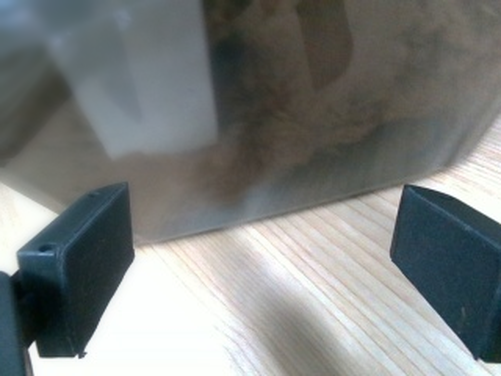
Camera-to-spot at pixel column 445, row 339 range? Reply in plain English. 12.8 centimetres or so.
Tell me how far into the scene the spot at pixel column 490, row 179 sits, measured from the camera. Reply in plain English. Depth: 15.7 centimetres.
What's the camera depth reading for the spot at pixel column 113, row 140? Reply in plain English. 9.1 centimetres from the camera.
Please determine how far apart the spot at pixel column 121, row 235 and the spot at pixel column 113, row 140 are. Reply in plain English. That's roughly 2.6 centimetres.
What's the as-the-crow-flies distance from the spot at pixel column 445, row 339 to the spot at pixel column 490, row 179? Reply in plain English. Approximately 7.5 centimetres.
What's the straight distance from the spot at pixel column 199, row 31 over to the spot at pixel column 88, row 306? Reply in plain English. It's about 6.2 centimetres.
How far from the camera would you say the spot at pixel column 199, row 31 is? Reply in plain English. The camera is 7.0 centimetres from the spot at pixel column 199, row 31.
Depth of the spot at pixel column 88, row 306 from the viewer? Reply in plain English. 7.0 centimetres.
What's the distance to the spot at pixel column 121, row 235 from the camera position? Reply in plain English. Looks like 8.5 centimetres.
